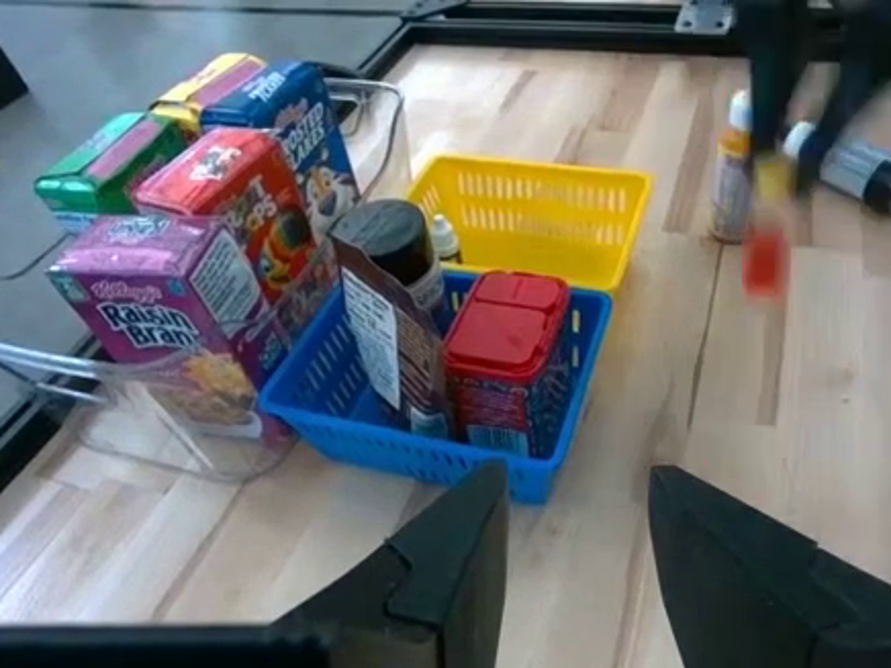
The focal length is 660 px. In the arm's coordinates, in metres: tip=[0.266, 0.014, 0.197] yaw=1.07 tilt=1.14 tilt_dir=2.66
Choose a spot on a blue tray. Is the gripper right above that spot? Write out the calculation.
Blue tray: at (364, 442)
Where the gripper would land: below the image
Gap right in the image ~ -0.088 m
Gap up in the image ~ 0.134 m
Image right, in the arm's axes = (cos(yaw), sin(yaw)) = (cos(1.07), sin(1.07)) = (0.480, 0.877)
Image up, in the arm's axes = (-sin(yaw), cos(yaw)) = (-0.877, 0.480)
Move = gap right * image right + gap up * image up = -0.088 * (0.480, 0.877) + 0.134 * (-0.877, 0.480) = (-0.160, -0.013) m
Goal = tip + move = (0.266, 0.014) + (-0.160, -0.013) = (0.106, 0.001) m
Length of the move = sqrt((-0.160)**2 + (-0.013)**2) = 0.161 m
Lined up (within 0.02 m)? 0.161 >= 0.02, so no
